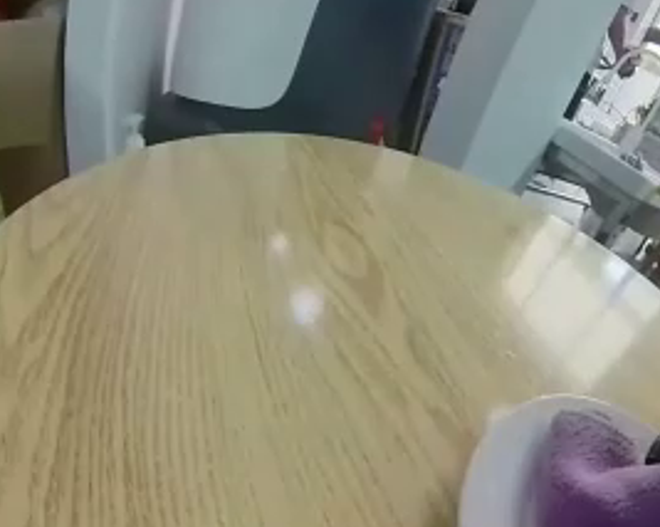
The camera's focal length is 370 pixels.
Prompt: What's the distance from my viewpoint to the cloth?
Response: About 8.3 centimeters.

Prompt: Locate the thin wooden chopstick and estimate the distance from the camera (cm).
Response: The camera can't see the thin wooden chopstick from here.

